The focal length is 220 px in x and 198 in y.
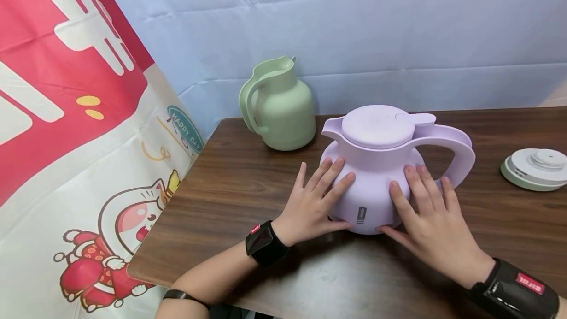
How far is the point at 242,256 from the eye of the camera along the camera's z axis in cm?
34.5

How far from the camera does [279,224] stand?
358 mm

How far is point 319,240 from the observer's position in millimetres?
461

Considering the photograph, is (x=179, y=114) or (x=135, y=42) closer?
(x=135, y=42)

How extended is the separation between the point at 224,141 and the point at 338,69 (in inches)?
16.54

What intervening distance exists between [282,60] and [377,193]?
42.8 centimetres

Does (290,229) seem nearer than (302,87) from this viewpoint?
Yes

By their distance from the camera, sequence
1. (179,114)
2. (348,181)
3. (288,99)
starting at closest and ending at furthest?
1. (348,181)
2. (288,99)
3. (179,114)

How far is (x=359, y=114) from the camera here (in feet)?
0.993

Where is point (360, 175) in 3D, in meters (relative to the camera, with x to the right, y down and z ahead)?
(0.107, 0.025, 0.310)

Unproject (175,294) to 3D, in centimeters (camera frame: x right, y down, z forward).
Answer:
(-17.6, 24.3, 35.2)

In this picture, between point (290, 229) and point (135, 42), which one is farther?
point (135, 42)

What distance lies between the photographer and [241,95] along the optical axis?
18.67 inches

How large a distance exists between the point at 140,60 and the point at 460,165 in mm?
711

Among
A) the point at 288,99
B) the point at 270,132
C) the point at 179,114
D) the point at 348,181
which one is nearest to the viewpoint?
the point at 348,181

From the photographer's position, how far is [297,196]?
1.200ft

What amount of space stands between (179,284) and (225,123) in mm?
576

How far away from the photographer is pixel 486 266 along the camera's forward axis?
0.275 meters

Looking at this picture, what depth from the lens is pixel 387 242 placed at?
1.366ft

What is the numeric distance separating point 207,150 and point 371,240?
0.552 meters

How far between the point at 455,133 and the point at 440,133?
17 millimetres

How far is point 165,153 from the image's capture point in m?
0.587

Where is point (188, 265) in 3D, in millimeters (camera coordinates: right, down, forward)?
(-199, 247, 457)
